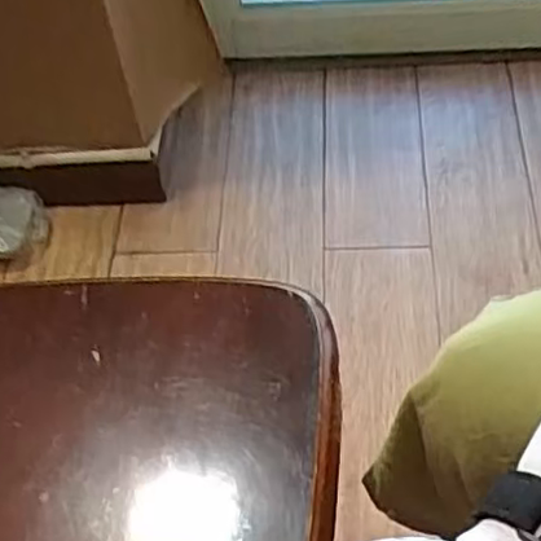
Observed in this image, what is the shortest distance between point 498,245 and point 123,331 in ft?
2.391

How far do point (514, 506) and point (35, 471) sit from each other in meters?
0.280

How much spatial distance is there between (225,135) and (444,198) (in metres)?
0.329

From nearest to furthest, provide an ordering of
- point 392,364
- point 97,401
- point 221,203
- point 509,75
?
point 97,401 < point 392,364 < point 221,203 < point 509,75

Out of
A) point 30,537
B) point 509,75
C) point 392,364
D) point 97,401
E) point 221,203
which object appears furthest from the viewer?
point 509,75

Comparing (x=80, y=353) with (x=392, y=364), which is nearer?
(x=80, y=353)

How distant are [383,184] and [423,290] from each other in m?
0.194

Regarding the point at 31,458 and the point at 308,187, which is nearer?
the point at 31,458

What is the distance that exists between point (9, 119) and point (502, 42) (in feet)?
2.578

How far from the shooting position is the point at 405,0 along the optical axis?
1.331 metres

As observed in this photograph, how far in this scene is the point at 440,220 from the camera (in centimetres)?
114.2

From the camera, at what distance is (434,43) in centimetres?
138.3

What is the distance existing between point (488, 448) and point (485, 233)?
2.529ft

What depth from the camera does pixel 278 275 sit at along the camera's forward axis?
3.640ft

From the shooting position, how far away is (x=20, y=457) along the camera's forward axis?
46.5 centimetres

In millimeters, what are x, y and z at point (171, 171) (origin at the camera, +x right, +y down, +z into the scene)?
(-146, -142, 1245)

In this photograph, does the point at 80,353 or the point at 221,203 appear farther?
the point at 221,203

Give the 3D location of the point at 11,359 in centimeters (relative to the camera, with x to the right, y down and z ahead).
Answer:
(-16.1, 5.6, 50.5)

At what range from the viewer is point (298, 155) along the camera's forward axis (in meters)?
1.230

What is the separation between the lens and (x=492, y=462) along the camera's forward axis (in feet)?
1.289

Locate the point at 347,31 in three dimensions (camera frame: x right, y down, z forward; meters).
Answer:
(0.123, -0.368, 1.344)

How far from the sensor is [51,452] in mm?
465

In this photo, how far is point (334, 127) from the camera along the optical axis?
4.158 ft
